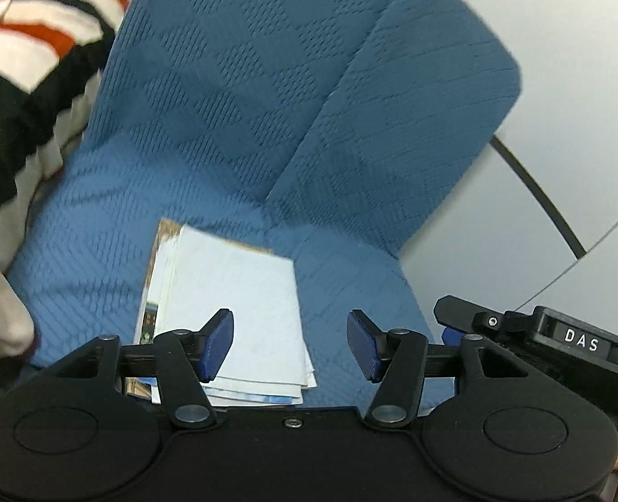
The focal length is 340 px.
Give me the direct distance from the surface at (x=460, y=226) to the blue textured sofa at (x=91, y=230). Use m. A rough figure will do. Answer: Approx. 0.78m
Give me the direct distance from the surface at (x=393, y=46) to the surface at (x=93, y=42). Use m. A rough figure will do. Answer: Approx. 0.52m
Give me the direct distance from the surface at (x=400, y=25) to the surface at (x=550, y=234). Use m. A rough figure will do. Answer: Approx. 0.51m
